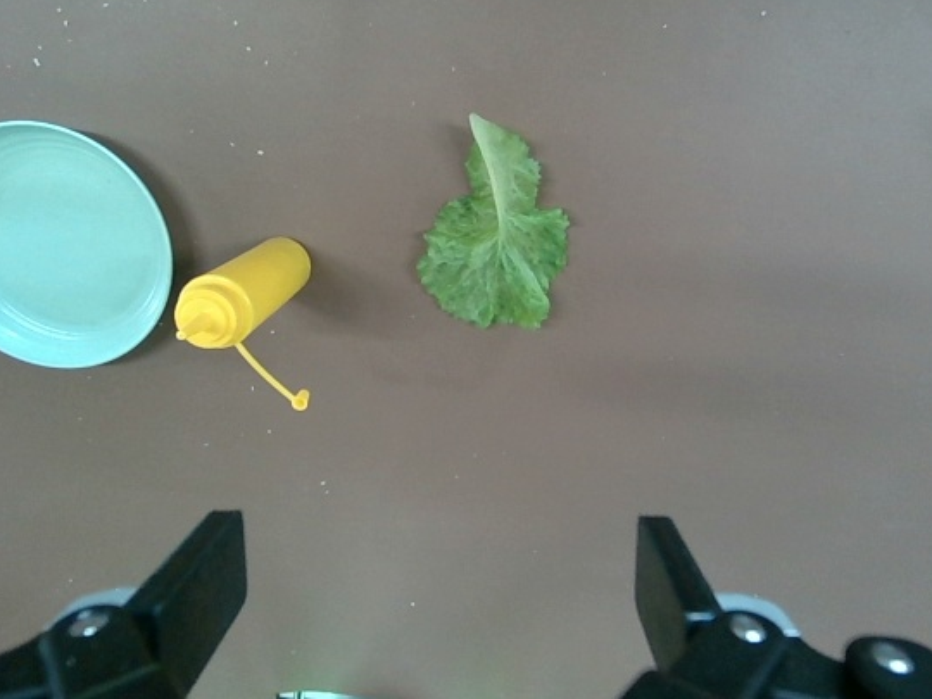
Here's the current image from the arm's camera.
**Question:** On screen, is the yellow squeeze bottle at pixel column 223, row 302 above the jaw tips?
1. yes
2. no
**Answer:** 1. yes

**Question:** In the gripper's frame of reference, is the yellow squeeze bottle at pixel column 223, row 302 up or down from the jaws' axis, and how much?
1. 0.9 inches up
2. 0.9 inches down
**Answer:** 1. 0.9 inches up

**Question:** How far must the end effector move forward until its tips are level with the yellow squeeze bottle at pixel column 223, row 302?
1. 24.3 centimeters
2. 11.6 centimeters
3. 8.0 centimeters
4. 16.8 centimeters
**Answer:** 1. 24.3 centimeters

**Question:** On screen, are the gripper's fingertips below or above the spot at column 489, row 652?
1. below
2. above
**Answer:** 2. above

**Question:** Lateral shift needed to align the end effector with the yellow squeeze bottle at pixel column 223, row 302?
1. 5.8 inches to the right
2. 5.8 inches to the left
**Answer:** 2. 5.8 inches to the left

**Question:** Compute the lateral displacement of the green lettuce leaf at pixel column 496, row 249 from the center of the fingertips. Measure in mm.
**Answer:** 18 millimeters to the right

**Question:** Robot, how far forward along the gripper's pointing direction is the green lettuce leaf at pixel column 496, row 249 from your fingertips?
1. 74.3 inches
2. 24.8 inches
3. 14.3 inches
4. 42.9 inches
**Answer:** 3. 14.3 inches

